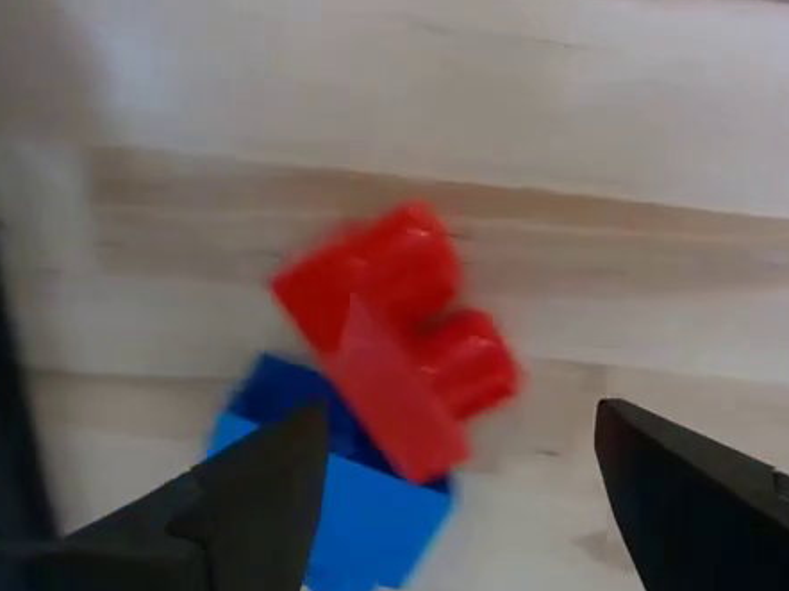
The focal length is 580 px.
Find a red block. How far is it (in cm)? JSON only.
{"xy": [420, 368], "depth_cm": 13.4}
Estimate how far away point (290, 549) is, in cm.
8.4
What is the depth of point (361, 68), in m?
0.134
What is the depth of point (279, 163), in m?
0.145
